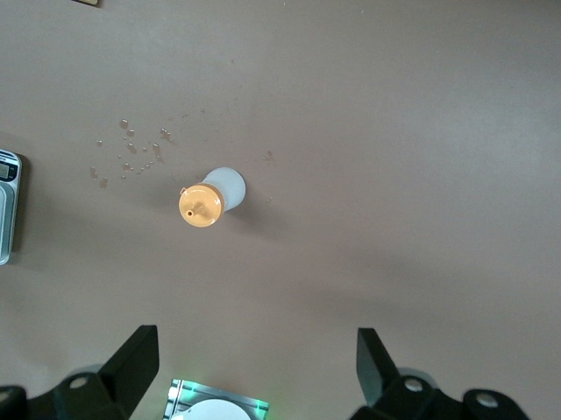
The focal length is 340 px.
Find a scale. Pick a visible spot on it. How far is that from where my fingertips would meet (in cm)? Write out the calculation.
Where the fingertips would meet: pixel (260, 334), depth ≈ 16.4 cm
Scale: pixel (10, 164), depth ≈ 55.2 cm
Forward = object depth − fingertip depth = 55.2 − 16.4 = 38.8 cm
Right of the fingertips ≈ -43.6 cm
Down from the fingertips ≈ -13.8 cm
Total distance = √(forward² + right² + down²) = √(38.8² + (-43.6)² + (-13.8)²) = 60.0 cm
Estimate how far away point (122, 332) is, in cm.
63.7
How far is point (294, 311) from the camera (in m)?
0.618
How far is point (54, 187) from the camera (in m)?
0.581
